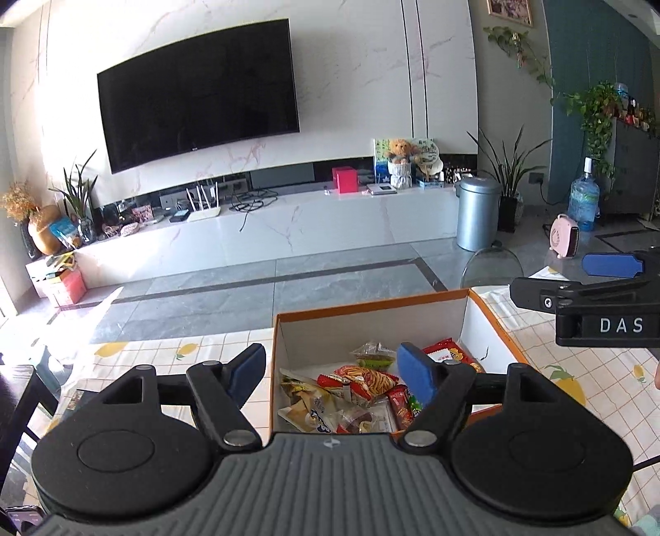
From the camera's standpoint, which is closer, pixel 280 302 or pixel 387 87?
pixel 280 302

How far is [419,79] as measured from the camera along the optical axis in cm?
154.6

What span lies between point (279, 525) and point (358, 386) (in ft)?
1.11

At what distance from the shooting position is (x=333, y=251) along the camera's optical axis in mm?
1763

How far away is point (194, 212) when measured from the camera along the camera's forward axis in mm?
1666

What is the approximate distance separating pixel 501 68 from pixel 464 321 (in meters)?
2.09

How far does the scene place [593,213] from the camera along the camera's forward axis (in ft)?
5.69

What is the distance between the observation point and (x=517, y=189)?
199.7 centimetres

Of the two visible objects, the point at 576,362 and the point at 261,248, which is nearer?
the point at 576,362

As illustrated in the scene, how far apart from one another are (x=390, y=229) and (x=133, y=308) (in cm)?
151.1

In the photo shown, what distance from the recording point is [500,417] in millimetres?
62

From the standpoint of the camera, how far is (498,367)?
0.36 meters

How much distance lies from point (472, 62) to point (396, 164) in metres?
0.94

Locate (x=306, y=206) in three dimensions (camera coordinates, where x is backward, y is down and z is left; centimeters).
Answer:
(-161.7, -37.0, 13.4)

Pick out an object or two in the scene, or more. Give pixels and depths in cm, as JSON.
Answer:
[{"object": "worktop", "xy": [164, 351], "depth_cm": 52.9}, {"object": "orange-rimmed box", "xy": [371, 307], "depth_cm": 42.9}, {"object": "snacks", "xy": [354, 396], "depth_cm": 36.8}]

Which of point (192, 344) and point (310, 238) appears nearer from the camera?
point (192, 344)

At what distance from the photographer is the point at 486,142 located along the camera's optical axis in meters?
1.78

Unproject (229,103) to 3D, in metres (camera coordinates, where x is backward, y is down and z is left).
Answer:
(-1.408, -0.924, 0.547)
